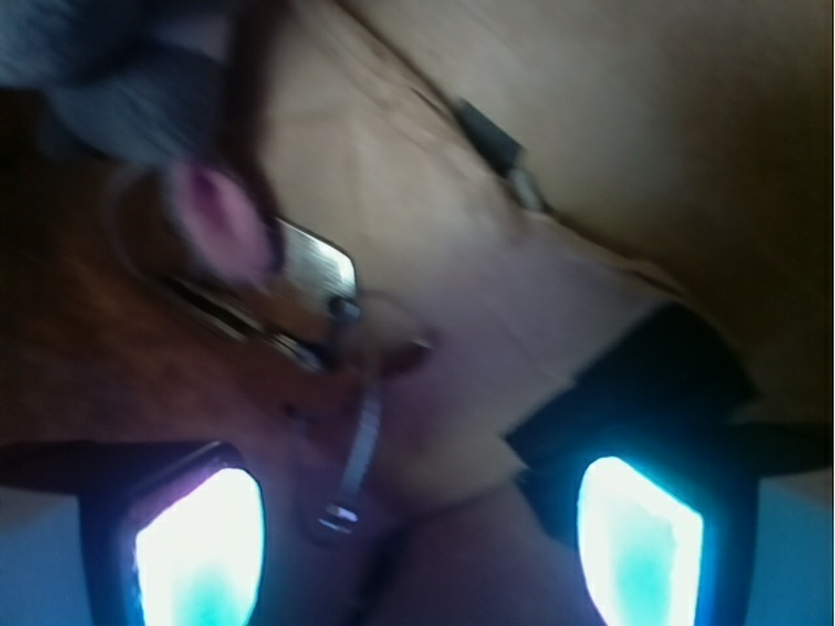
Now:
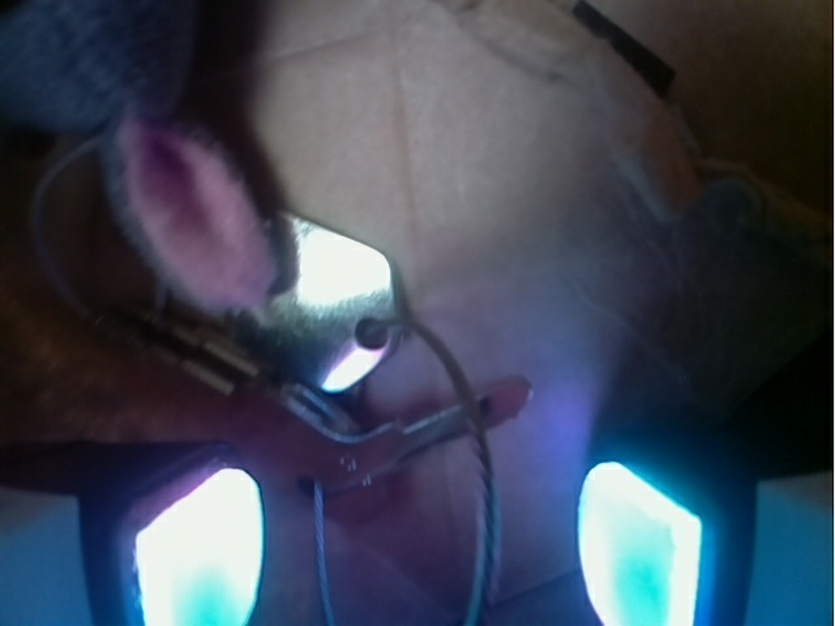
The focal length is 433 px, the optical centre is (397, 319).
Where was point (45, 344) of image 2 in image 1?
[106, 297]
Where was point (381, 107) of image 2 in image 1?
[342, 157]
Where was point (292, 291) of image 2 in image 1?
[285, 272]
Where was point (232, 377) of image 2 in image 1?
[242, 329]
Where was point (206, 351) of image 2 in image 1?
[224, 309]
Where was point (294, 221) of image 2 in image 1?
[286, 225]
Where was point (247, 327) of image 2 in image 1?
[253, 294]
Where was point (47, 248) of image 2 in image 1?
[110, 227]
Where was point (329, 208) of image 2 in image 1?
[309, 218]
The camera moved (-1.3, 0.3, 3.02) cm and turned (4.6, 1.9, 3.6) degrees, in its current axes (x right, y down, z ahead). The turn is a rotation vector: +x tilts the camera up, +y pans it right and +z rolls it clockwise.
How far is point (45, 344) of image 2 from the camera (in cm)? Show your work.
In image 1: (106, 297)
Lens distortion: too large to triangulate
Depth ≈ 8.1 cm
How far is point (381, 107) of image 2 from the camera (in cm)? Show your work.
In image 1: (342, 157)
Lens distortion: small
Corrected for the turn = (342, 157) rotated by (-4.6, -1.9, -3.6) degrees = (320, 199)
Parallax in y = 199 − 107 = 92 px
Pixels from centre = 199 − 319 = -120 px
Depth = (focal length × move down − pixels from centre × move ahead) ÷ parallax = (433 × 0.3 − (-120) × 3.02) ÷ 92 = (129.9 − (-362.4)) ÷ 92 = 492.3 ÷ 92 = 5.4 cm
